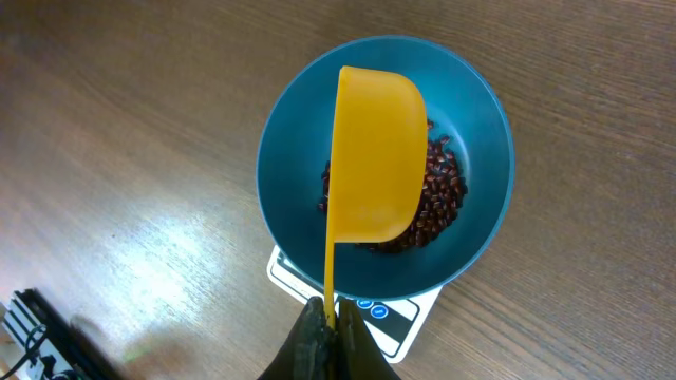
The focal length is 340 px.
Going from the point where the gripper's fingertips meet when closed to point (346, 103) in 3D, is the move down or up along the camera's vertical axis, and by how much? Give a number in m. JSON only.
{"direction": "up", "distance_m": 0.061}

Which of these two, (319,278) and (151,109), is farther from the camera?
(151,109)

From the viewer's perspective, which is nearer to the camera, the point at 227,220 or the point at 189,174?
the point at 227,220

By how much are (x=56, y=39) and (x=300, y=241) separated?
0.590 meters

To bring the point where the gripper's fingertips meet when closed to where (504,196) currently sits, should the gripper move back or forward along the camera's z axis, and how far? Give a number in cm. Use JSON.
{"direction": "forward", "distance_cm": 9.2}

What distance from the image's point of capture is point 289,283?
33.4cm

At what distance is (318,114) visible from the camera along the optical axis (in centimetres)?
27.6

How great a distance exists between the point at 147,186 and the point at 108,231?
9.7 cm

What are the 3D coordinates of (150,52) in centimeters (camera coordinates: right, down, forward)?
(-24.9, -18.5, 45.8)

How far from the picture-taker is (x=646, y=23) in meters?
0.249

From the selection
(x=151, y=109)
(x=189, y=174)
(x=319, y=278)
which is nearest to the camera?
(x=319, y=278)

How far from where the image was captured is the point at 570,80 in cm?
26.5

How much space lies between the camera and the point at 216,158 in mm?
401

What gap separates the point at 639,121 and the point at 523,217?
0.104 m

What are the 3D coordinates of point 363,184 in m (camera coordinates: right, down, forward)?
(0.009, -0.002, 0.104)

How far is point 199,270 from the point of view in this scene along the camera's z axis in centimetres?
40.2

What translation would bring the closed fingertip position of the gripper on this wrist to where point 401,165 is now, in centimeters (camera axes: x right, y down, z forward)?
(2.1, -4.2, 1.2)

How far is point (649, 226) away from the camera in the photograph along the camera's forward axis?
24.1 cm

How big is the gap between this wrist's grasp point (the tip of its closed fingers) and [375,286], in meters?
0.138

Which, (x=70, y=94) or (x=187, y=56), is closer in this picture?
(x=187, y=56)

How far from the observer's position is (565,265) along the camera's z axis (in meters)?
0.259

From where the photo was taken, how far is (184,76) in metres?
0.430

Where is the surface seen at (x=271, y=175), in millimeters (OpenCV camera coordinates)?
(-48, -10, 259)

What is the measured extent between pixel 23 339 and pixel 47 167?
0.258 meters

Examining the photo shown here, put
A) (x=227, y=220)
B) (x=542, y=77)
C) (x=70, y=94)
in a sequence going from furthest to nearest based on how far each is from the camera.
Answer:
(x=70, y=94) → (x=227, y=220) → (x=542, y=77)

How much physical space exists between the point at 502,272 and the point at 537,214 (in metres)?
0.054

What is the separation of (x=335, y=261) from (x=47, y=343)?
1.561 feet
